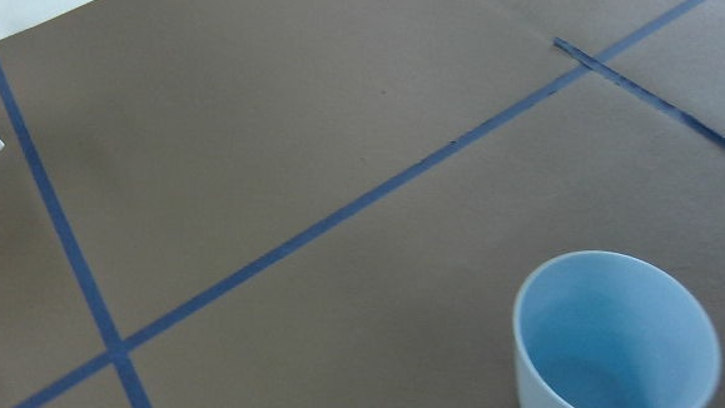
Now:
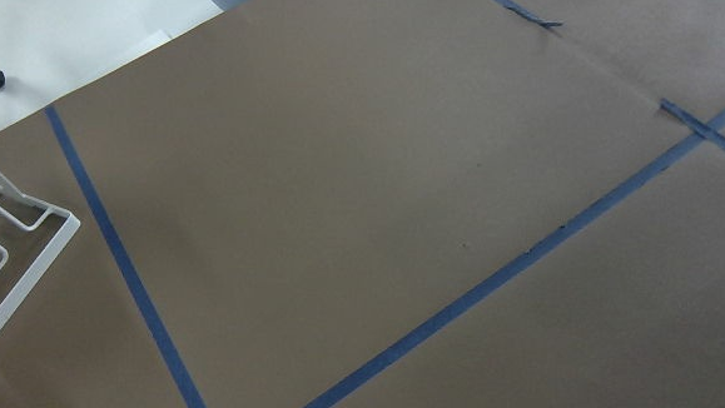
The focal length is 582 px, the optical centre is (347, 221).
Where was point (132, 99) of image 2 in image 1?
[67, 41]
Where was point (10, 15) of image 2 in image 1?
out of view
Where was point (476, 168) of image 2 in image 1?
[381, 95]
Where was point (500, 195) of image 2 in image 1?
[399, 117]
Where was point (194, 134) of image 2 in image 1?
[122, 70]
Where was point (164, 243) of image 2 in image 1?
[81, 161]
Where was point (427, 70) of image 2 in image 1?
[346, 16]
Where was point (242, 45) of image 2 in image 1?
out of view
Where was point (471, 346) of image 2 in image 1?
[358, 241]
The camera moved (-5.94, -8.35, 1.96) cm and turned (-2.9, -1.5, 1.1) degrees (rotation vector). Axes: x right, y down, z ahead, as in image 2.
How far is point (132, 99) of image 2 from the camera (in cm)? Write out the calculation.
Same point in image 1: (67, 41)
Lens distortion: small
With the camera's turn undone = (67, 41) rotated by (2.9, 1.5, -1.1) degrees = (77, 16)
Disparity in y = 16 − 99 = -83 px
Pixels from centre = 16 − 221 = -205 px
Depth = (focal length × move down − pixels from centre × move ahead) ÷ disparity = (582 × (-8.35) − (-205) × 1.96) ÷ (-83) = (-4859.7 − (-401.8)) ÷ (-83) = -4457.9 ÷ (-83) = 53.7 cm
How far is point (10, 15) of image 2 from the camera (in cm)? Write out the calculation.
Same point in image 1: out of view, so can't triangulate
Estimated depth ≈ 84.3 cm
